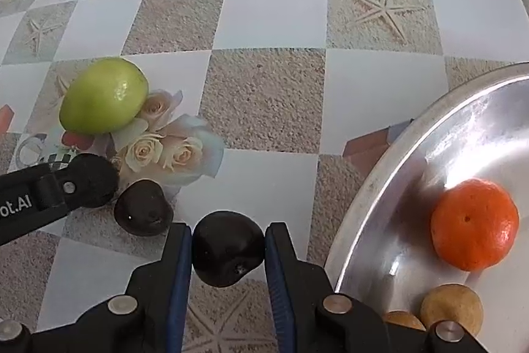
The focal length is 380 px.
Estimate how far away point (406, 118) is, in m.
0.168
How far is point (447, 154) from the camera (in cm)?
13.7
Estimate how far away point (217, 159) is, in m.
0.190
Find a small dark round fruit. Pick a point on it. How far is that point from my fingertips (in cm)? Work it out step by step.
Where the fingertips would meet: at (226, 241), depth ~ 12.9 cm
Small dark round fruit: at (226, 240), depth ~ 11.5 cm
Ahead = object depth - fingertip depth = 11.5 - 12.9 = -1.4 cm
Right of the fingertips ~ 0.0 cm
Down from the fingertips ~ -0.4 cm
Total distance = sqrt(ahead**2 + right**2 + down**2) = sqrt((-1.4)**2 + 0.0**2 + (-0.4)**2) = 1.5 cm
